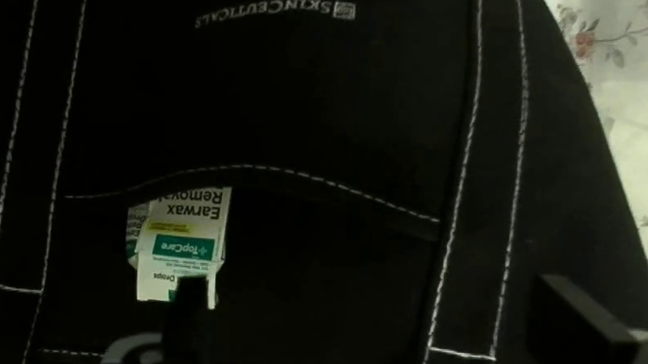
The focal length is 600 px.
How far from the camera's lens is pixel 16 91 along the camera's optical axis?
30.9 cm

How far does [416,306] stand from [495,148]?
77mm

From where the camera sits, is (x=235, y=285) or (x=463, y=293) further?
(x=235, y=285)

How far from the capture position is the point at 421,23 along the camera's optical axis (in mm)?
294

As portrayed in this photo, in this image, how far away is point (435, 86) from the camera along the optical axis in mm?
279

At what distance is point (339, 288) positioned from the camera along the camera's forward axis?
273mm

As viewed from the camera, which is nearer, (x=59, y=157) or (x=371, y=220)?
(x=371, y=220)

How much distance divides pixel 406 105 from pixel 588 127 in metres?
0.090

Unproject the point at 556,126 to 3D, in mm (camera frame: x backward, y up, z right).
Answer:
(-287, 25, 105)

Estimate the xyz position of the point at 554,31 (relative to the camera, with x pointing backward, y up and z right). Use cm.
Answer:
(-33.3, 7.8, 11.9)

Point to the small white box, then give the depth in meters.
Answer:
(180, 240), 0.306 meters

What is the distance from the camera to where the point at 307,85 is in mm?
276

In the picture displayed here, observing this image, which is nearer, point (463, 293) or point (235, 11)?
point (463, 293)

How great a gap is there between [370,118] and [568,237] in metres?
0.097

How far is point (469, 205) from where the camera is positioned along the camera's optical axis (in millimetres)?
259

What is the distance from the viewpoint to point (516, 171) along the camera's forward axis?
269mm

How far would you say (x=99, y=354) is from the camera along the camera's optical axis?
29.2cm

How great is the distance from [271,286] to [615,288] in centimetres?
14.7
